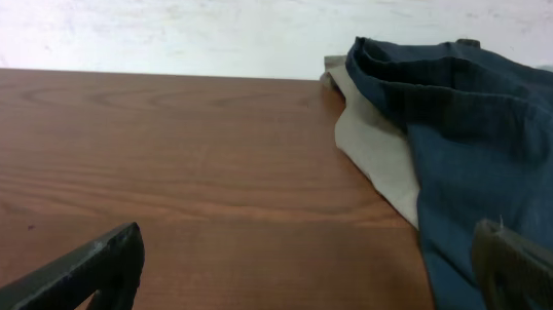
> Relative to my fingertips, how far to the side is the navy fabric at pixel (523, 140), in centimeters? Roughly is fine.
16 centimeters to the right
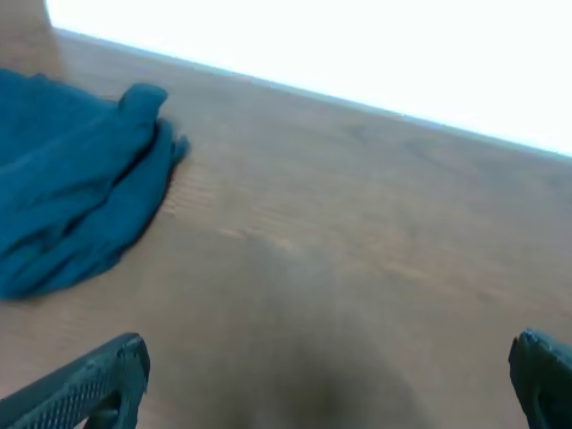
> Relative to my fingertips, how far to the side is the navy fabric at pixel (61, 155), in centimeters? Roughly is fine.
22 centimeters to the left
